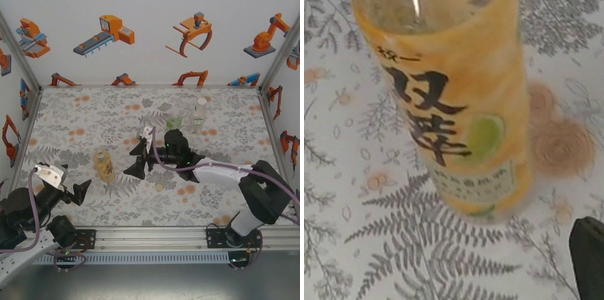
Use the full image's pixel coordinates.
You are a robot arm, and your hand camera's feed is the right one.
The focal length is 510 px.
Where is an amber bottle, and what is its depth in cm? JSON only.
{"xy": [436, 48], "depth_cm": 17.4}
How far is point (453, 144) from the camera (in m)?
0.228
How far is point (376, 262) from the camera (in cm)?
31.6
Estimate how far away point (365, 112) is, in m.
0.375
